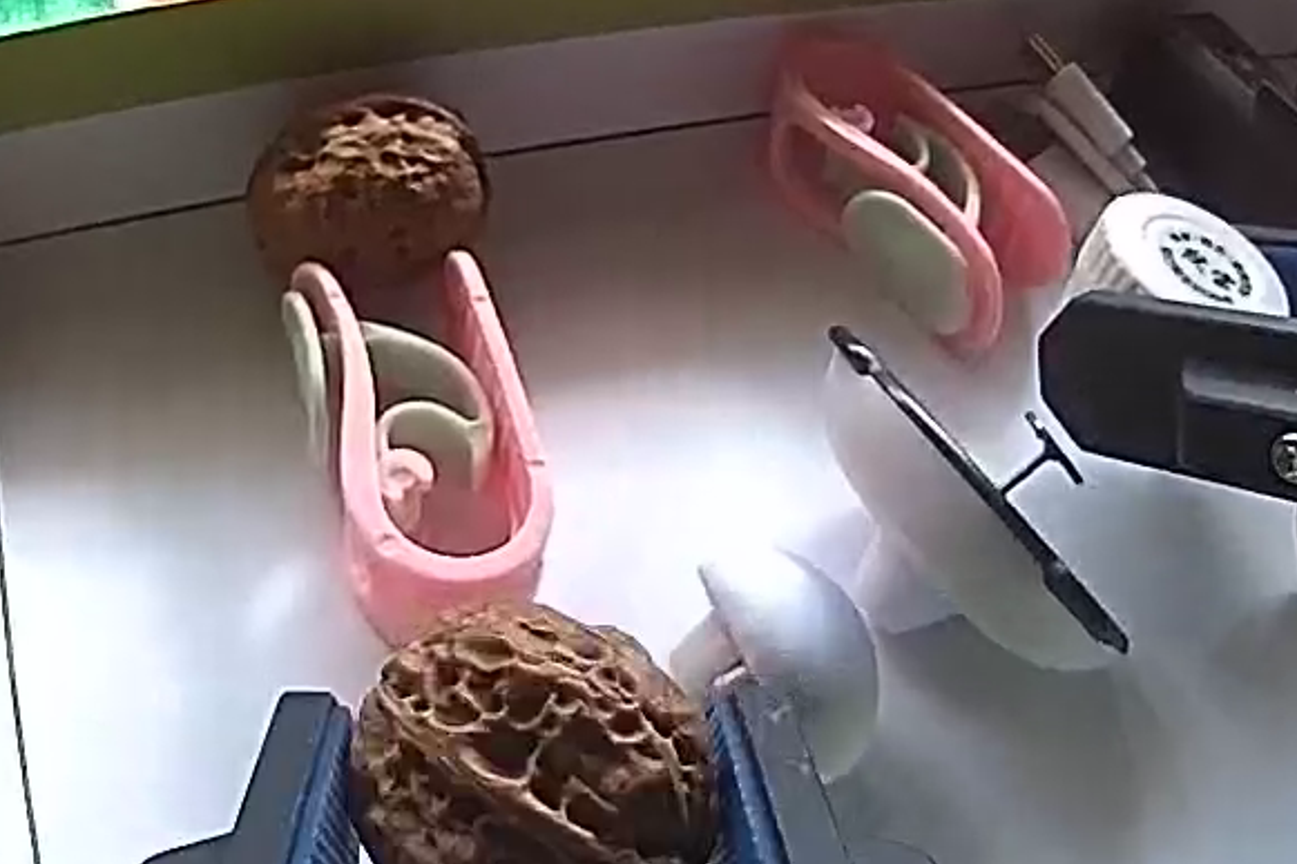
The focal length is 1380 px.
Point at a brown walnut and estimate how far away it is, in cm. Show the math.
Pixel: (532, 773)
Edge pixels: (371, 857), (688, 698)
Apparent size = sqrt((688 - 371)^2 + (857 - 698)^2) = 355 px
Physical size: about 2.9 cm
Depth = focal length * physical size / apparent size = 1380 * 2.9 / 355 = 11.3 cm
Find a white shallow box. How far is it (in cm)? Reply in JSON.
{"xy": [1202, 822], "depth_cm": 13.8}
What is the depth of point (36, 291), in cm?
17.4
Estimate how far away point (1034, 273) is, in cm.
17.6
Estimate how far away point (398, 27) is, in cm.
17.2
